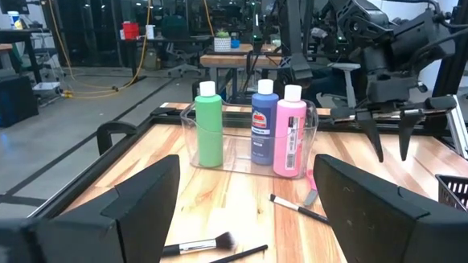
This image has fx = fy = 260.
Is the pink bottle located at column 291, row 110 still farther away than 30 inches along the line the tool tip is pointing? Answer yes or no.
No
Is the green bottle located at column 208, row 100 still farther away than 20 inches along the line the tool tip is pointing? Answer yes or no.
No
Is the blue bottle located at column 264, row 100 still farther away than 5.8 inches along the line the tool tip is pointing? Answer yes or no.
Yes
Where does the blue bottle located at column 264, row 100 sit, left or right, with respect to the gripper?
right
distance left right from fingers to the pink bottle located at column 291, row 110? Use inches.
right 3.7
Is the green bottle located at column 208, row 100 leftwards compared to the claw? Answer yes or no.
Yes
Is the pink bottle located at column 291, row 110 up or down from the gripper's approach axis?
down
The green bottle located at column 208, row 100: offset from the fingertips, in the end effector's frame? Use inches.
left 1.8, down 2.7, forward 13.8
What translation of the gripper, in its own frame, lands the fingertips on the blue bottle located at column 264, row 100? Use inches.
right 2.1, down 2.7, forward 13.6
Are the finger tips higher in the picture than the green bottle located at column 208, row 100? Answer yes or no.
No
